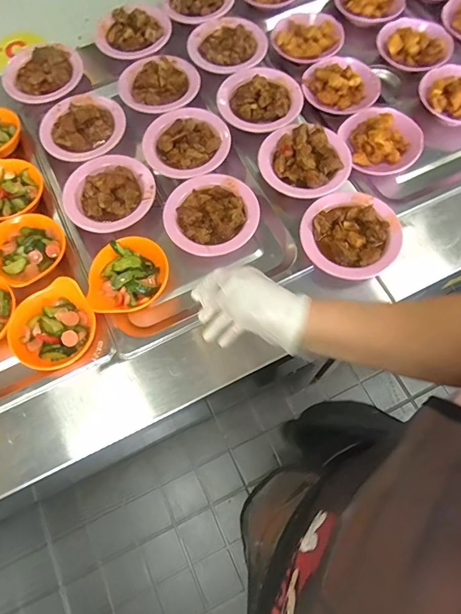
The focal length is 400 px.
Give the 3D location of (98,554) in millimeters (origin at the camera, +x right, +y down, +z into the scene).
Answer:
(-381, 716, 1163)

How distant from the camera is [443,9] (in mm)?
742

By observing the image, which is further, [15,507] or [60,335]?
[15,507]

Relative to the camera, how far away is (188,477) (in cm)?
121.8

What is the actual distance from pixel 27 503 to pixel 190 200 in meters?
1.06

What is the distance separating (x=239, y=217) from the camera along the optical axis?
1.980 feet

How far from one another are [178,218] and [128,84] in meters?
0.29

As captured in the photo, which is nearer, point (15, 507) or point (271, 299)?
point (271, 299)

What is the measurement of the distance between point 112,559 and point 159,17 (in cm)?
134.1

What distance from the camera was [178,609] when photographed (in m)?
1.09

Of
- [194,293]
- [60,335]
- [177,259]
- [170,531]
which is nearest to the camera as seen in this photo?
[194,293]

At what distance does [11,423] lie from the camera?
1255mm

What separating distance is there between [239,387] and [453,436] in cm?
109.6

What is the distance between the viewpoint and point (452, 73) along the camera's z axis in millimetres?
671

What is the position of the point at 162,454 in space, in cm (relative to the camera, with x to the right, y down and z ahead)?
(-20.9, 45.6, 124.4)

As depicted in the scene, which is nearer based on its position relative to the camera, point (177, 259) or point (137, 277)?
point (137, 277)

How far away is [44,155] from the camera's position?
70.3cm

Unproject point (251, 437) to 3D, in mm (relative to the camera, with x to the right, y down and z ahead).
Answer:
(64, 408, 1260)

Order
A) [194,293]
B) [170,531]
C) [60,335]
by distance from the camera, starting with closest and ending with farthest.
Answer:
[194,293] < [60,335] < [170,531]

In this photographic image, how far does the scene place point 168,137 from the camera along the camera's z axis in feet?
2.16

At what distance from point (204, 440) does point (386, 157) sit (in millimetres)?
956

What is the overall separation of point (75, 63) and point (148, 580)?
126.0 centimetres

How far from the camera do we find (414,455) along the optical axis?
0.721ft
